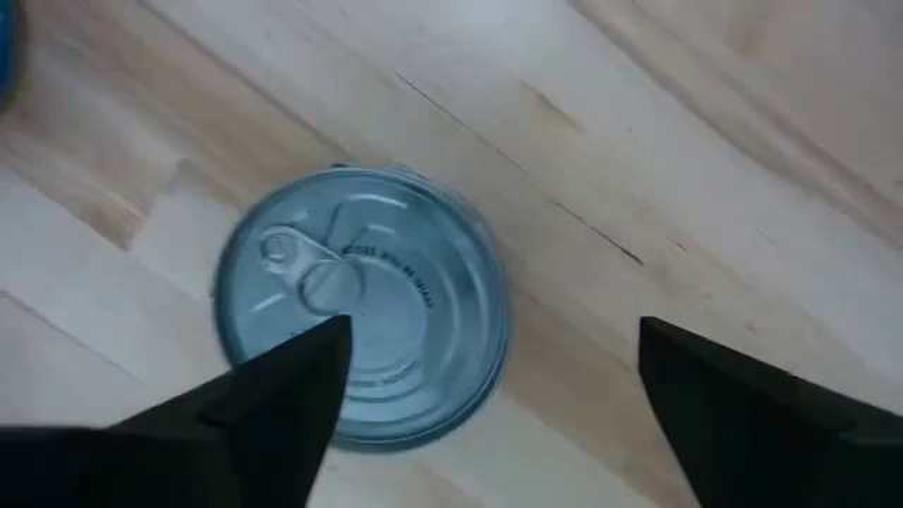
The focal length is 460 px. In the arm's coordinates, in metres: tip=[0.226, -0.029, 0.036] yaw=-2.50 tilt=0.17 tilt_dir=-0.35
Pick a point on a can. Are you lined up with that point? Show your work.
Can: pixel (364, 246)
Spot straight below the gripper: (497, 307)
Offset right in the image ≈ -0.037 m
Offset up in the image ≈ 0.017 m
Image right, in the arm's axes = (cos(yaw), sin(yaw)) = (cos(-2.50), sin(-2.50)) = (-0.801, -0.598)
Image up, in the arm's axes = (-sin(yaw), cos(yaw)) = (0.598, -0.801)
Move = offset right × image right + offset up × image up = -0.037 × (-0.801, -0.598) + 0.017 × (0.598, -0.801) = (0.040, 0.009) m
New position = tip + move = (0.226, -0.029) + (0.040, 0.009) = (0.266, -0.020) m
Distance to move = √(0.040² + 0.009²) = 0.041 m
Lined up (within 0.02 m)? 0.041 ≥ 0.02, so no
